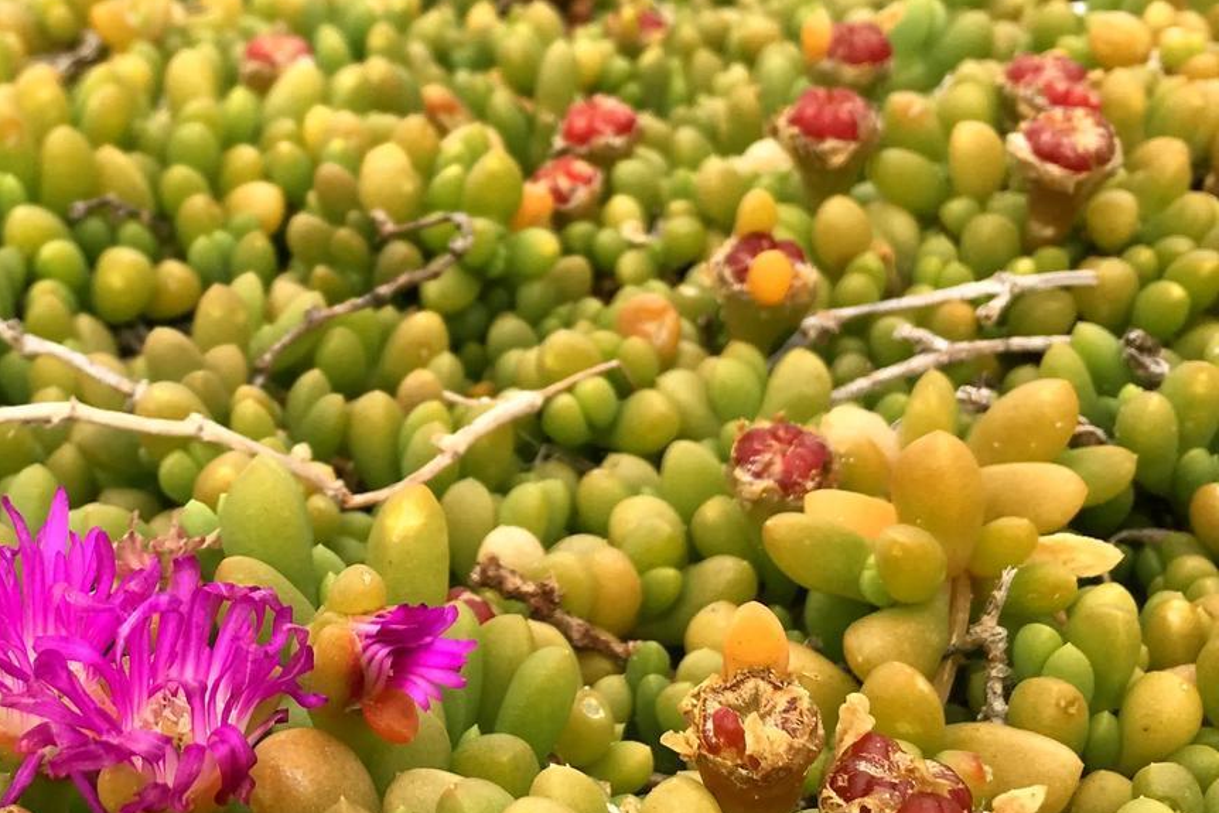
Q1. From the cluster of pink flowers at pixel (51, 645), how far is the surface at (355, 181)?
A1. About 132 millimeters.

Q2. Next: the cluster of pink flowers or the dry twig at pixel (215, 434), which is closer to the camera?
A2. The cluster of pink flowers.

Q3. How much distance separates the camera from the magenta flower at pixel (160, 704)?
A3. About 171 millimeters.

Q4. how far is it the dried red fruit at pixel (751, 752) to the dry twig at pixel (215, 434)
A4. About 68 millimeters.

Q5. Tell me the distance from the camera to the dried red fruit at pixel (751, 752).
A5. About 181 millimeters.

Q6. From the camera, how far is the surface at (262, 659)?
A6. About 171 millimeters.

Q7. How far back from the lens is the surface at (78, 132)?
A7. About 302 millimeters.

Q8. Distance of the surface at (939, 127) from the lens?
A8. About 290 millimeters.

